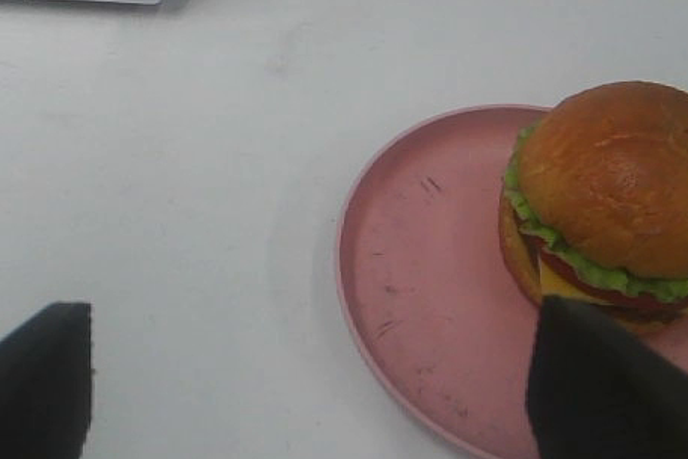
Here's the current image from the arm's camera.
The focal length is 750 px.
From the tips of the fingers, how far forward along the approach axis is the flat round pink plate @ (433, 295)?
The flat round pink plate @ (433, 295) is 232 millimetres ahead.
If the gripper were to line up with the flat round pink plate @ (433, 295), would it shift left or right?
I'm going with right.
